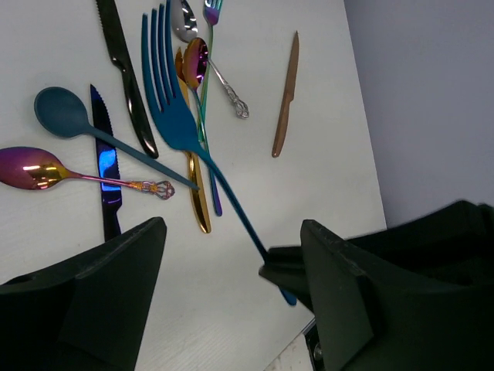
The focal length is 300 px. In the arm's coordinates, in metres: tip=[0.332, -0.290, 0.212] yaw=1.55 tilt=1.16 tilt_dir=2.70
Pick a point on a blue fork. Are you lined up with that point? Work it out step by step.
Blue fork: pixel (174, 116)
Going straight down, the gripper lands at: (104, 223)
Error right in the picture ≈ 0.065 m
Error up in the picture ≈ 0.118 m
Picture right, in the arm's axes = (cos(yaw), sin(yaw)) = (cos(1.55), sin(1.55)) = (0.021, 1.000)
Picture up, in the arm's axes = (-sin(yaw), cos(yaw)) = (-1.000, 0.021)
Move = error right * picture right + error up * picture up = 0.065 * (0.021, 1.000) + 0.118 * (-1.000, 0.021) = (-0.117, 0.067) m
New position = tip + move = (0.332, -0.290) + (-0.117, 0.067) = (0.215, -0.223) m
Length of the move = sqrt((-0.117)^2 + 0.067^2) = 0.135 m
Lined up (within 0.02 m)? 0.135 >= 0.02, so no
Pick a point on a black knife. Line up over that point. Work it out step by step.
Black knife: pixel (123, 77)
Going straight down, the gripper lands at: (104, 223)
Error right in the picture ≈ 0.007 m
Error up in the picture ≈ 0.144 m
Picture right, in the arm's axes = (cos(yaw), sin(yaw)) = (cos(1.55), sin(1.55)) = (0.021, 1.000)
Picture up, in the arm's axes = (-sin(yaw), cos(yaw)) = (-1.000, 0.021)
Move = error right * picture right + error up * picture up = 0.007 * (0.021, 1.000) + 0.144 * (-1.000, 0.021) = (-0.144, 0.010) m
New position = tip + move = (0.332, -0.290) + (-0.144, 0.010) = (0.188, -0.280) m
Length of the move = sqrt((-0.144)^2 + 0.010^2) = 0.144 m
Already lined up (within 0.02 m)? 0.144 >= 0.02, so no
